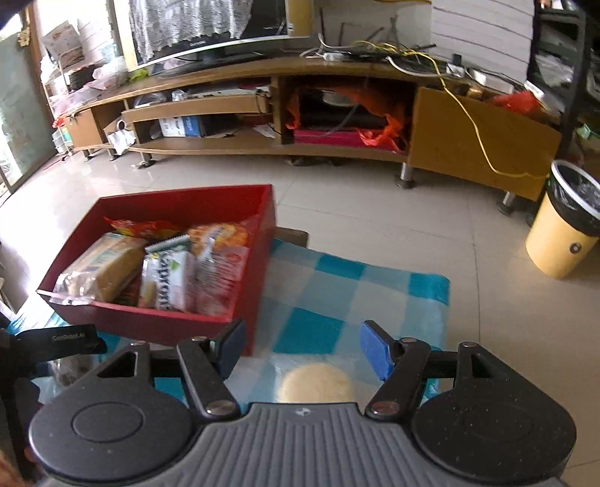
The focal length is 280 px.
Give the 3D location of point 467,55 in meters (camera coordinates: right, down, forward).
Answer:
(0.584, -0.728, 0.656)

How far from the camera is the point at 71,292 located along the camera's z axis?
0.22m

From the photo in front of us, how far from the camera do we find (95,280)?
226 mm

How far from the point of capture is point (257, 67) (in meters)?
0.68

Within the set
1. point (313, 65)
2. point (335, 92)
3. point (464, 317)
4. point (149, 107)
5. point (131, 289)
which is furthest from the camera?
point (149, 107)

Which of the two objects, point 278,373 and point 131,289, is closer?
point 278,373

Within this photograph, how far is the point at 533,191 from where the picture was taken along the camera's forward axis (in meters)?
0.58

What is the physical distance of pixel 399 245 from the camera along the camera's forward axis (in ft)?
2.30

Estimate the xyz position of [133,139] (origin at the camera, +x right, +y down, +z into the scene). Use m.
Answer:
(-0.771, -0.559, 1.024)

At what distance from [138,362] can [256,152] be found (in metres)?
0.89

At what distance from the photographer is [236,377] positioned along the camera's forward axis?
239mm

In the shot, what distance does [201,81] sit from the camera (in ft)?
2.36

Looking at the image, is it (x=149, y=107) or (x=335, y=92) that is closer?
(x=335, y=92)

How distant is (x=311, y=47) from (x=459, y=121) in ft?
2.26

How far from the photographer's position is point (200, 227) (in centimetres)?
32.9

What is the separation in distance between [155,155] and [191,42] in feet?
1.96

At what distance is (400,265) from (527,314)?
14.78 inches

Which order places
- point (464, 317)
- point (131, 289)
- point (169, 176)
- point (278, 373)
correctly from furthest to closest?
point (169, 176), point (464, 317), point (131, 289), point (278, 373)

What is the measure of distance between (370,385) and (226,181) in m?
0.89

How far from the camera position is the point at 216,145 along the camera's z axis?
0.91 metres

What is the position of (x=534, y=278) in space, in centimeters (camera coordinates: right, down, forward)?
(66.2, 4.8, 59.6)

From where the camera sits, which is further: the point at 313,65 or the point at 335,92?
the point at 335,92

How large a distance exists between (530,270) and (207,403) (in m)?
0.88
